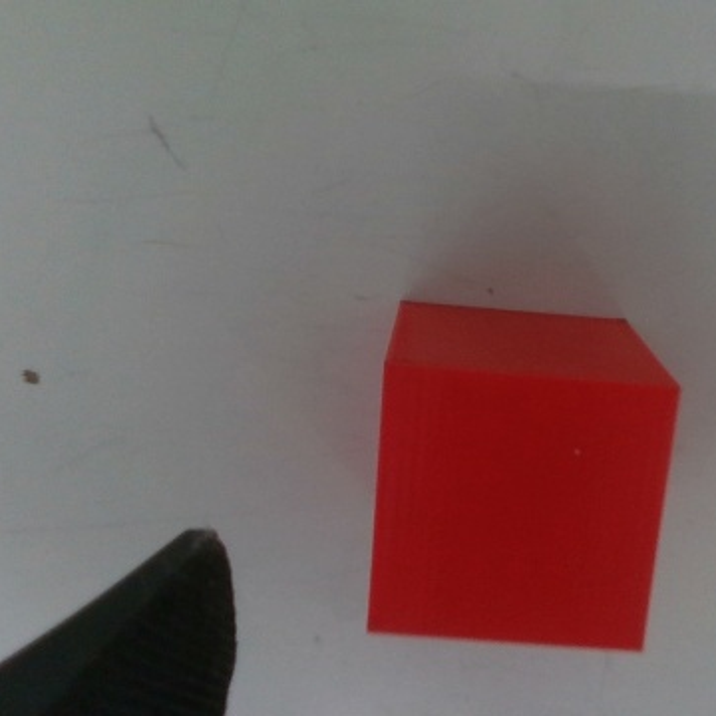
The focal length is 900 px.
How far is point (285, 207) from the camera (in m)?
0.186
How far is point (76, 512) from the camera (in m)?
0.201
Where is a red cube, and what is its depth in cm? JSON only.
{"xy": [524, 474], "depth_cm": 14.7}
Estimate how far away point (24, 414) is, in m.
0.195
